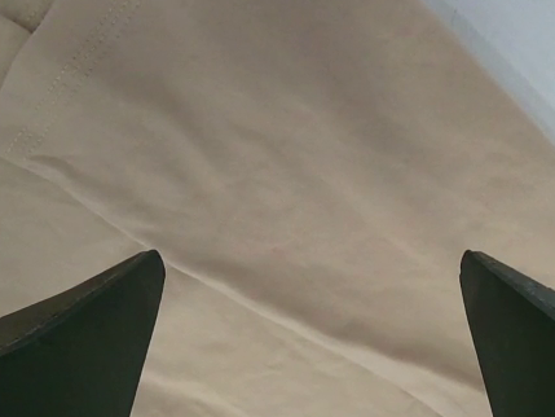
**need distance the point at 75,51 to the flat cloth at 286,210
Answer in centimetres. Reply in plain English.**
The segment joining the point at 75,51 and the flat cloth at 286,210 has a length of 9.9 cm.

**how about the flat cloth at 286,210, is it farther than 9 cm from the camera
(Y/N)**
Y

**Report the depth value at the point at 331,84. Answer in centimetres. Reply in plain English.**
The estimated depth of the point at 331,84 from the camera is 18.8 cm.

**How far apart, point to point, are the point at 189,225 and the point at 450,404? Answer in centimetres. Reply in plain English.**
The distance separating the point at 189,225 and the point at 450,404 is roughly 15.8 cm.

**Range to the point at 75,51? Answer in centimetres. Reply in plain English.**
Along the camera's viewing axis, the point at 75,51 is 18.3 cm out.

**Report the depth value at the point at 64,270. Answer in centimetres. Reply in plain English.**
The picture puts the point at 64,270 at a depth of 22.5 cm.

